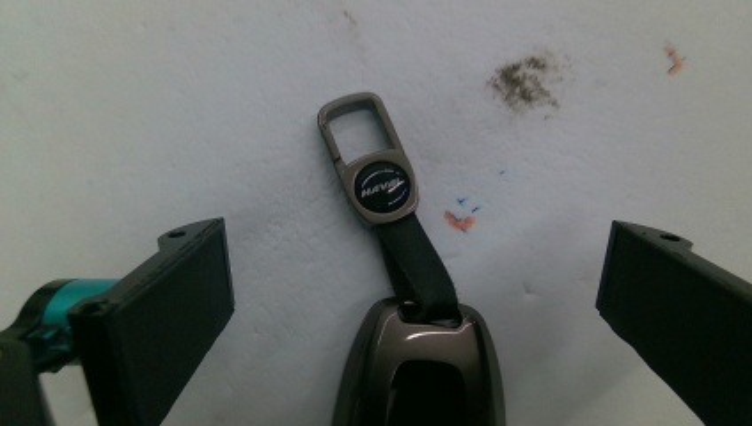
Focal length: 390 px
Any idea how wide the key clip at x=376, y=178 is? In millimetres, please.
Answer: 21
